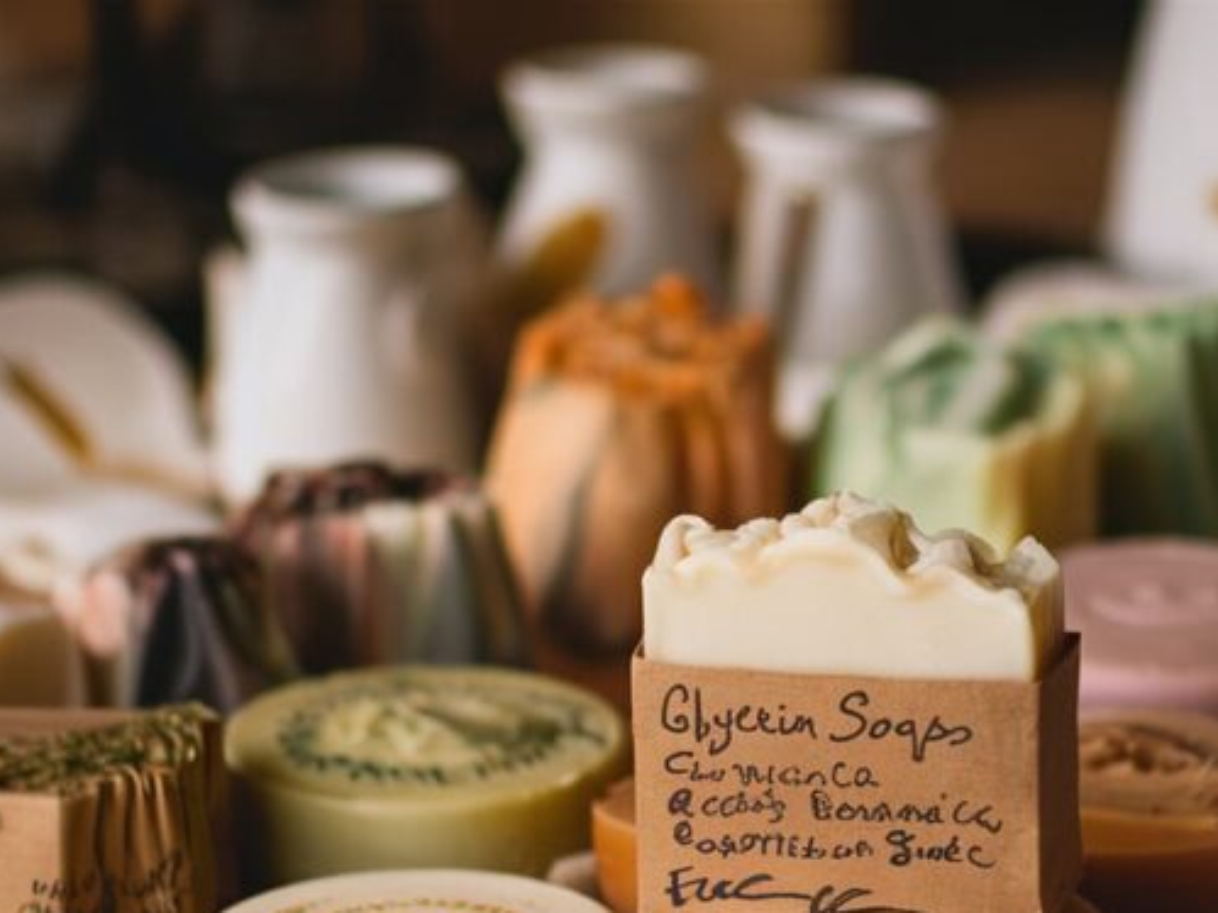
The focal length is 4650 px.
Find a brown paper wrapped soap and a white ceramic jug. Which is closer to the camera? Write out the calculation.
Brown paper wrapped soap: at (28, 850), depth ≈ 82.4 cm
White ceramic jug: at (838, 225), depth ≈ 116.1 cm
Depths: 82.4 < 116.1
Closer: brown paper wrapped soap
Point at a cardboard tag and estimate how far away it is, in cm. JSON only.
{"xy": [857, 801], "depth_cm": 78.5}
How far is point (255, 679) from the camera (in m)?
0.94
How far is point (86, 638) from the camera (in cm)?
93.3
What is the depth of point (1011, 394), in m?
1.01
